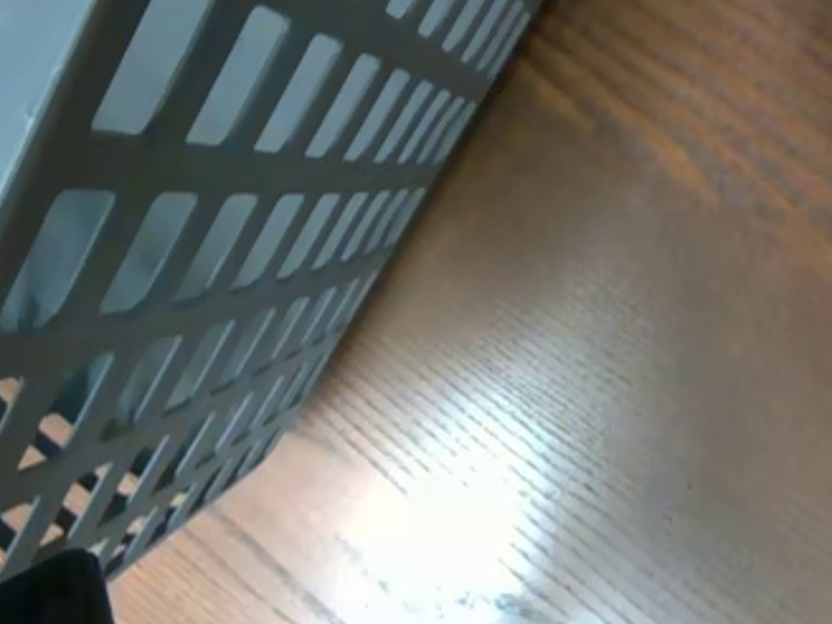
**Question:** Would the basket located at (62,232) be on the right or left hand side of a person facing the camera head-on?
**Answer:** right

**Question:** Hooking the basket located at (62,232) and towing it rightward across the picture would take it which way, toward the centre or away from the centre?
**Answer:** toward the centre

